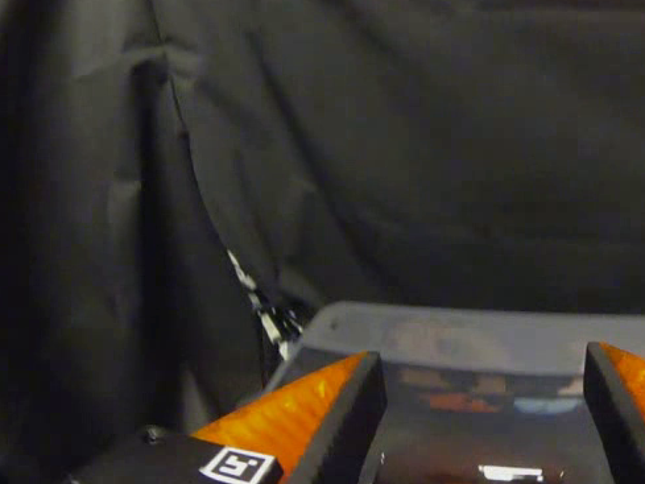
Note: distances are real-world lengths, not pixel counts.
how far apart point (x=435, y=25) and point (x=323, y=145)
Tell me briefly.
The straight-line distance between point (x=435, y=25) and point (x=323, y=145) is 29.7 centimeters.
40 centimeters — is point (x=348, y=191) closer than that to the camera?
Nope.
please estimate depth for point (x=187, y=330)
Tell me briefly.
Point (x=187, y=330) is at a depth of 75.7 centimeters.
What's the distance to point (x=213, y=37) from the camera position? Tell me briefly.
Along the camera's viewing axis, point (x=213, y=37) is 62.5 centimeters out.
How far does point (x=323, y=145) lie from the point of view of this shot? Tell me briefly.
Point (x=323, y=145) lies at roughly 70.2 centimeters from the camera.
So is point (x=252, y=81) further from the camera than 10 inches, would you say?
Yep.
